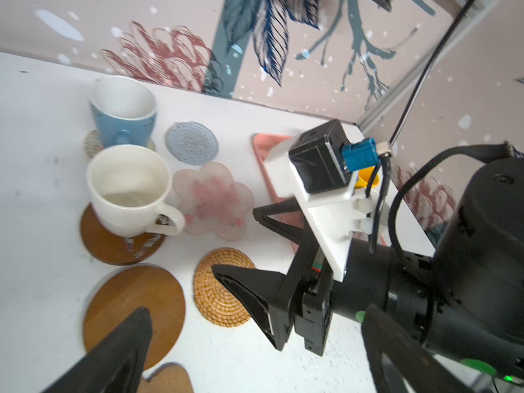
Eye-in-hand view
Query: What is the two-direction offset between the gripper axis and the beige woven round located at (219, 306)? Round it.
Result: left by 5 centimeters and down by 20 centimeters
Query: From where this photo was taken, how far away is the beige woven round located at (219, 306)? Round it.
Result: 32 centimeters
